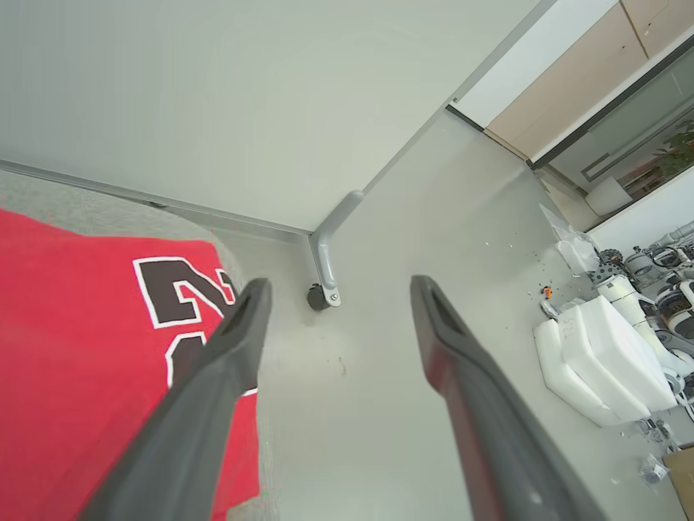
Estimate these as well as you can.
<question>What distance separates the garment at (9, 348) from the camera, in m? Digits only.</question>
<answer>0.14</answer>
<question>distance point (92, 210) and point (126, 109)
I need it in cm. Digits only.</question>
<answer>34</answer>
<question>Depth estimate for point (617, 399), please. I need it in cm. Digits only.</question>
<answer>133</answer>
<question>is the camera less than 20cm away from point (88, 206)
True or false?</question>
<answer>false</answer>
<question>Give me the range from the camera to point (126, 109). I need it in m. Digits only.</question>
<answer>0.51</answer>
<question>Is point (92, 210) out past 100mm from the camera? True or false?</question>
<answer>true</answer>
